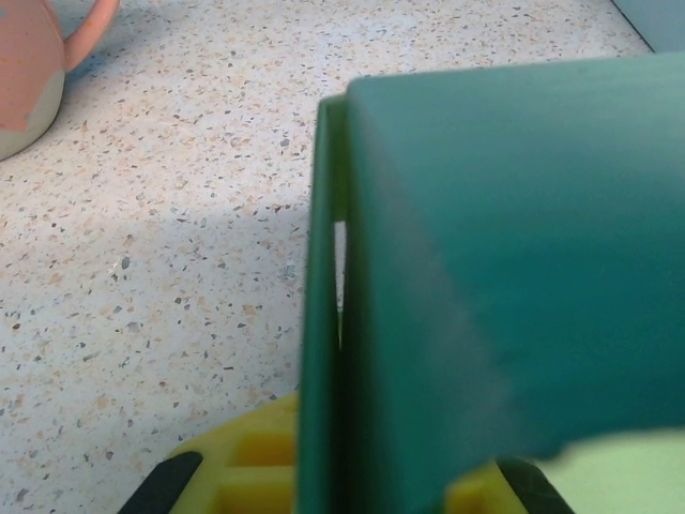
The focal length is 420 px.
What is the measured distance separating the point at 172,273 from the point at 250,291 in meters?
0.032

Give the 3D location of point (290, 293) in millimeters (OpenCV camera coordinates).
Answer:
(-18, 13, 148)

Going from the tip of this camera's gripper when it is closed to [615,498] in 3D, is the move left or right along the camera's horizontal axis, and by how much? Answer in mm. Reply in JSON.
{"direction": "right", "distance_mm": 69}

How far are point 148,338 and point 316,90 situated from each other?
0.143 m

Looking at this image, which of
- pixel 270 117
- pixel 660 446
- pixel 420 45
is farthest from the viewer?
pixel 420 45

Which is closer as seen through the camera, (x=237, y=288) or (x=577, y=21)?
(x=237, y=288)

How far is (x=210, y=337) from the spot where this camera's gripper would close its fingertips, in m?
0.066

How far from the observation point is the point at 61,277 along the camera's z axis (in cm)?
15.6

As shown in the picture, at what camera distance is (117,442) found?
0.123 m

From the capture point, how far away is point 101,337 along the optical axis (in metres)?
0.142

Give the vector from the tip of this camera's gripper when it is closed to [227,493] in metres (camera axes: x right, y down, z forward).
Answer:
(-0.017, -0.002, -0.037)

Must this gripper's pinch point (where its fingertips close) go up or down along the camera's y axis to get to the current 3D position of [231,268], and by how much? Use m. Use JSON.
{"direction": "up", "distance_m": 0.030}

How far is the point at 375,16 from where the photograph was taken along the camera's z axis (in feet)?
0.819

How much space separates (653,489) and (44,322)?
0.194m

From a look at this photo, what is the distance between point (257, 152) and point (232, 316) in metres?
0.081

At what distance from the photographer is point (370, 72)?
0.717 feet

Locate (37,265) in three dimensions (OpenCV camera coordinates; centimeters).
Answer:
(-11.8, 0.3, 16.0)

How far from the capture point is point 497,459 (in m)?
0.062

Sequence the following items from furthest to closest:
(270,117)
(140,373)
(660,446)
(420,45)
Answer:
(420,45) > (270,117) > (140,373) > (660,446)

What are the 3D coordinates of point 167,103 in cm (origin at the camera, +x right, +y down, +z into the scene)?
(-9.0, -7.9, 21.3)

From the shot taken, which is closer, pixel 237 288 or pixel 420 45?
pixel 237 288

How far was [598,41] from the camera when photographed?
0.737 ft

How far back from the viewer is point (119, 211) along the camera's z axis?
174 mm

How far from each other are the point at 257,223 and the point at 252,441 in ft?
0.358

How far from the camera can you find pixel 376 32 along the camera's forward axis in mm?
240

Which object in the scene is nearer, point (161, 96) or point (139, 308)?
point (139, 308)

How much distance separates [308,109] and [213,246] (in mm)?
87
